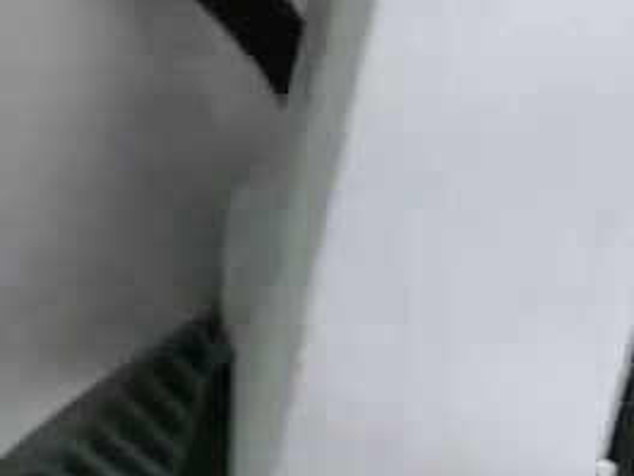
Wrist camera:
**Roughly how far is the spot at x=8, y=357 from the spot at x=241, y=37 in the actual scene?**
48 millimetres

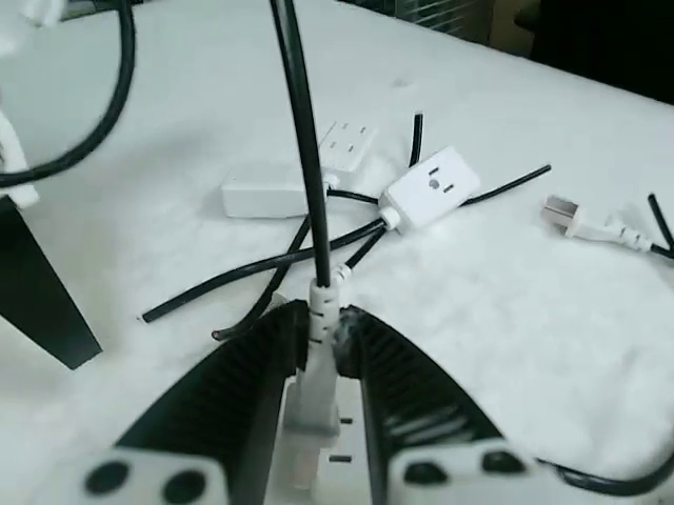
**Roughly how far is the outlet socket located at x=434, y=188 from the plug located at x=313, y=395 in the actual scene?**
155 millimetres

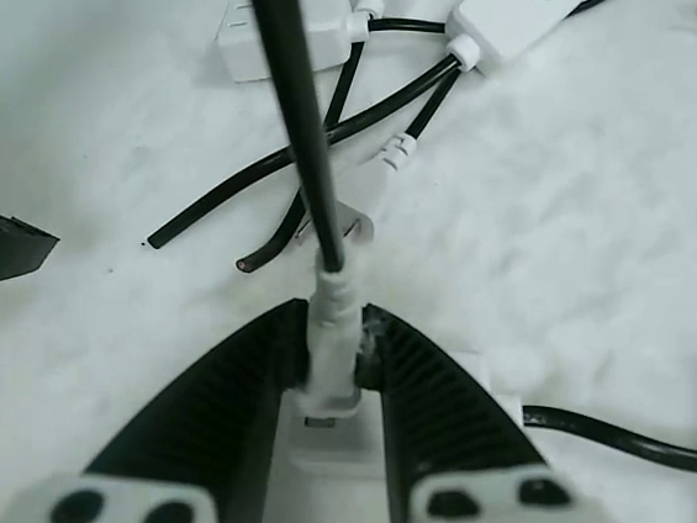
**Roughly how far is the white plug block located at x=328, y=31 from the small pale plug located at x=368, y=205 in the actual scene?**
68 millimetres

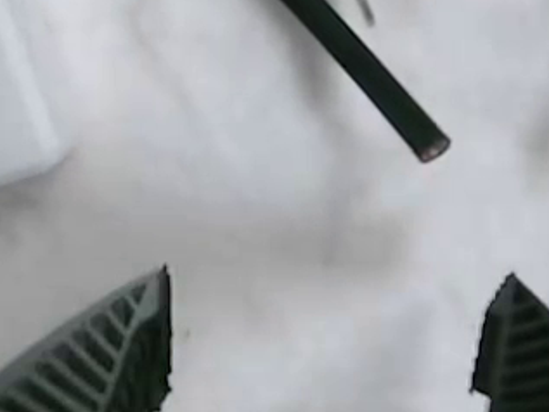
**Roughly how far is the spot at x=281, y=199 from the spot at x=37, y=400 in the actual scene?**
60 millimetres

